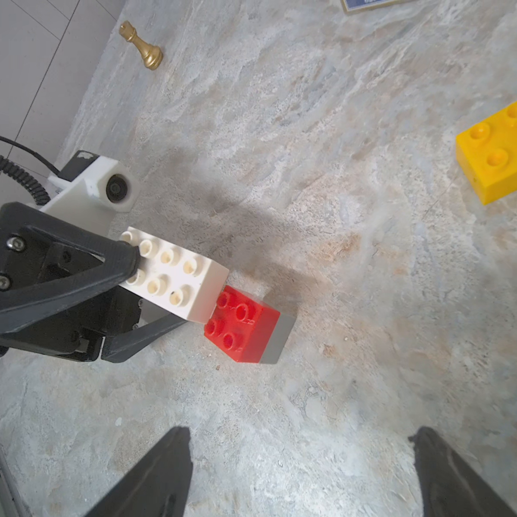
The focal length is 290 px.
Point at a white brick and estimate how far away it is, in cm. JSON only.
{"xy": [175, 272], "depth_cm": 15.5}
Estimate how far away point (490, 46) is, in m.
0.173
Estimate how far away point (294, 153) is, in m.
0.230
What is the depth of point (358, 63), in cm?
22.0
